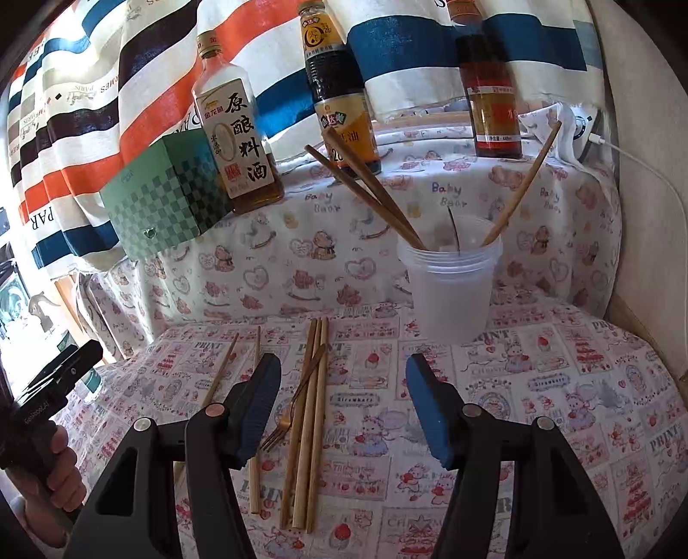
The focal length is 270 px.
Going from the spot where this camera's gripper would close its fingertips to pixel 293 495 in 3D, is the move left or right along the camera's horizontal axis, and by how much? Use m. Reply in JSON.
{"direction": "left", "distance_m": 0.038}

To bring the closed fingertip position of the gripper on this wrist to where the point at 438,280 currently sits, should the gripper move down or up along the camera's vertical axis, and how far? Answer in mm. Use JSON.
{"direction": "up", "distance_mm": 44}

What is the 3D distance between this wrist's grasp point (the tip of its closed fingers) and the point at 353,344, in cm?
14.9

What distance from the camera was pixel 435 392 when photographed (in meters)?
0.083

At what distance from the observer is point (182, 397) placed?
253 millimetres

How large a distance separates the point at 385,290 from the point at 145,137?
455 mm

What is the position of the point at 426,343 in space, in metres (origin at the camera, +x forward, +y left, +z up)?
(0.252, -0.083, -0.053)

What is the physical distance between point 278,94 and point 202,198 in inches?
6.44

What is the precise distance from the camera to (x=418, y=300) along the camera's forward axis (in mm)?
243

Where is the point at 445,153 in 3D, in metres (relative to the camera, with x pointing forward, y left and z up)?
(0.304, -0.136, 0.184)

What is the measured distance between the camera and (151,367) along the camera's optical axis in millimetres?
314

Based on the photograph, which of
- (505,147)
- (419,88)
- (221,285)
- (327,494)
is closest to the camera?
(327,494)

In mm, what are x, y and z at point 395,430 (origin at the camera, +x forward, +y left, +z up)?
(181, -40, -109)

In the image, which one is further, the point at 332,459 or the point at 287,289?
the point at 287,289

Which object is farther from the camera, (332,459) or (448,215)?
(448,215)

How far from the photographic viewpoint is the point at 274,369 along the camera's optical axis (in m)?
0.106

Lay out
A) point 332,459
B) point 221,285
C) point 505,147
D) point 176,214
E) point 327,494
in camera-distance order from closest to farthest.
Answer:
1. point 327,494
2. point 332,459
3. point 505,147
4. point 176,214
5. point 221,285

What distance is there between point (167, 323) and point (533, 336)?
54.6 cm

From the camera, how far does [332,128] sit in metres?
0.127

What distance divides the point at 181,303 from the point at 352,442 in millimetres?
336

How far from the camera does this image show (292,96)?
0.261 meters

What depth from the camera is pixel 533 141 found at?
0.884 feet

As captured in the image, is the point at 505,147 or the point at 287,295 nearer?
the point at 505,147

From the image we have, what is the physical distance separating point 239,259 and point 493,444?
0.321 m

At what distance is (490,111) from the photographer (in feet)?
0.698

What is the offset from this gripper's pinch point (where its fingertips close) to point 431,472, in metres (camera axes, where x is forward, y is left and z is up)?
(0.014, -0.059, -0.089)

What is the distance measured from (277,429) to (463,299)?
7.72 inches
